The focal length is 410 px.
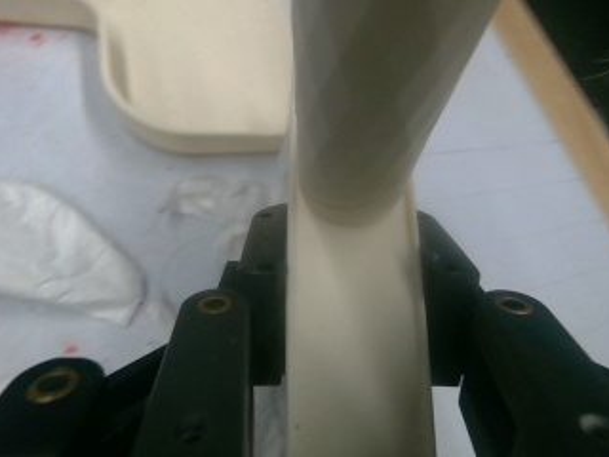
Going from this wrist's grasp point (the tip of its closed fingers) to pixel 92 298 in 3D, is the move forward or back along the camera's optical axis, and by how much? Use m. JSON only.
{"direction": "forward", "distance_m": 0.038}

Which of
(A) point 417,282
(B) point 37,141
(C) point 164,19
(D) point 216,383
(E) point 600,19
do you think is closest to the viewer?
(D) point 216,383

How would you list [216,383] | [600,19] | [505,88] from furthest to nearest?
[600,19] → [505,88] → [216,383]

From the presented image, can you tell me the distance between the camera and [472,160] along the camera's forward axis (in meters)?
0.252

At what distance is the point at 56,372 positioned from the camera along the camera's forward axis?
62 mm

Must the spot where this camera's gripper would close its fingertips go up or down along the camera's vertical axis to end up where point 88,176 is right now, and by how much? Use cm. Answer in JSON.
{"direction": "up", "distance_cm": 3.0}

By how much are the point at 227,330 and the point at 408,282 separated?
39 millimetres

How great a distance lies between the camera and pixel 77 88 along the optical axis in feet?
0.606

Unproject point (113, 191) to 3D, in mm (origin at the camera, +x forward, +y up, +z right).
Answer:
(171, 15, -79)

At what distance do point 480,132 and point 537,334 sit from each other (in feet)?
0.749

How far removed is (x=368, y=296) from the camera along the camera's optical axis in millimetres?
85

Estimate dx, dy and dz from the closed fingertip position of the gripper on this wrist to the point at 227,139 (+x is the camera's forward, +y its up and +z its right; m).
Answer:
(0.070, 0.048, -0.043)

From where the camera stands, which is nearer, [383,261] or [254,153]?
[383,261]

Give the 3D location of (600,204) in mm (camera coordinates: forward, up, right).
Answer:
(298, 17, 215)

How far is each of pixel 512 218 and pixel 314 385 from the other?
20.9 cm

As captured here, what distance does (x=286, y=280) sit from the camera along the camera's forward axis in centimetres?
8.7

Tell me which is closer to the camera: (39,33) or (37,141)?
(37,141)

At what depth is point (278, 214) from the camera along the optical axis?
0.357 ft

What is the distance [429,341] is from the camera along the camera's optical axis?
82mm

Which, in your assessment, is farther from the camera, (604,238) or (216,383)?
(604,238)

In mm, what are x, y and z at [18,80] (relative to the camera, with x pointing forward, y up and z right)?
(177, 64, -124)

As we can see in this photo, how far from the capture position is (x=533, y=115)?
0.964 feet

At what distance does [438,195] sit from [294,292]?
0.547 ft

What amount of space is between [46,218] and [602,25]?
1647mm

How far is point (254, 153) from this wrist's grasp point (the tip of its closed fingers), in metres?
0.104

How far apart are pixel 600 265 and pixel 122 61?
29.3cm

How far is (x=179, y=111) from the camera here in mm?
196
